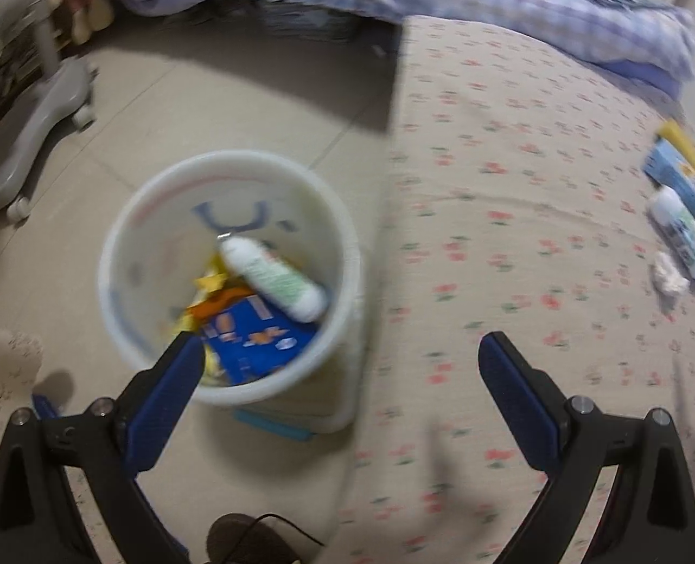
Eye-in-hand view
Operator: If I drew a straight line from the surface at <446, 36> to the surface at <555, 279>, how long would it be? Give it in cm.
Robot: 31.3
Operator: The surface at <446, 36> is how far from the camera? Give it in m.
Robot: 0.307
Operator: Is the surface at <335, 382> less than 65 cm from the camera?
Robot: Yes.
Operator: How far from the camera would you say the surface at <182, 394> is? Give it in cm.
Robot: 8.7
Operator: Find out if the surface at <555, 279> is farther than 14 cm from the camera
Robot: Yes.
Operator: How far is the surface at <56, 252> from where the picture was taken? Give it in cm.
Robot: 51.2
